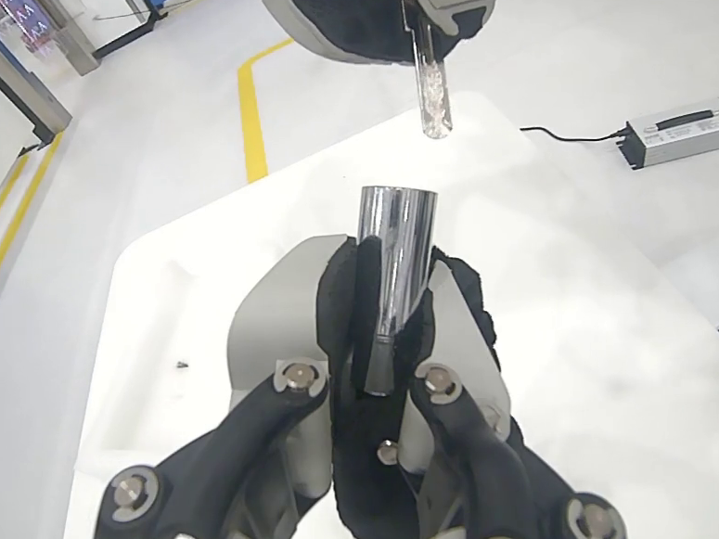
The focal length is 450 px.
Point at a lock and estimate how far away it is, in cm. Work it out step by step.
Position in the image: (400, 226)
Endpoints: (385, 348), (399, 187)
Size in pixels = sqrt((399 - 385)^2 + (348 - 187)^2) = 162 px
Actual size ≈ 3.8 cm
Distance = focal length * actual size / size in pixels = 450 * 3.8 / 162 = 10.6 cm
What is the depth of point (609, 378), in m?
0.328
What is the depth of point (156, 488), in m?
0.075
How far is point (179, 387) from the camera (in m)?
0.459
